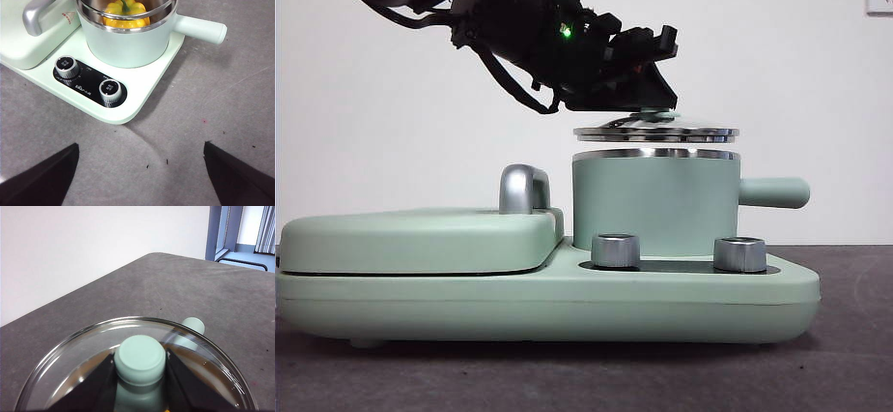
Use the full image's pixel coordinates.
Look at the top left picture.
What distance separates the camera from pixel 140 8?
331 millimetres

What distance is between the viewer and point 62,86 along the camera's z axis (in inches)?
12.34

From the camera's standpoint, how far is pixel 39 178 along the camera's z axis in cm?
8.3

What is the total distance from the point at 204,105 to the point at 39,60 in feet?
0.997

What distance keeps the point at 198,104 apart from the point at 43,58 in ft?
0.949

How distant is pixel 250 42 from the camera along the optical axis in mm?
449

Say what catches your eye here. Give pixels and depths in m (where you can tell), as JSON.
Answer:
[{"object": "yellow-orange pumpkin", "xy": [125, 12]}, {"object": "small steamer", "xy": [125, 45], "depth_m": 0.287}]

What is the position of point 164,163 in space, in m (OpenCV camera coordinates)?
(0.038, 0.100, 0.318)

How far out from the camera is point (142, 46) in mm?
296

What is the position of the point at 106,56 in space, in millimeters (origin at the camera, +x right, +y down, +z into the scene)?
(-56, -76, 321)

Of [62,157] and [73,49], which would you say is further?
[73,49]

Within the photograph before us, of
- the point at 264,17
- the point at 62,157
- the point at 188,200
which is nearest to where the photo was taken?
the point at 62,157

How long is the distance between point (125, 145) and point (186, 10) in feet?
1.233

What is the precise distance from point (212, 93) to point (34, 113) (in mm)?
338

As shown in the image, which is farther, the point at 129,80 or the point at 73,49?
the point at 73,49

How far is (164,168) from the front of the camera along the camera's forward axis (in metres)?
0.314

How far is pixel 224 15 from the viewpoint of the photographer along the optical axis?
0.488 m

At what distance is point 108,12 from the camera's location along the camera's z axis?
32.3cm
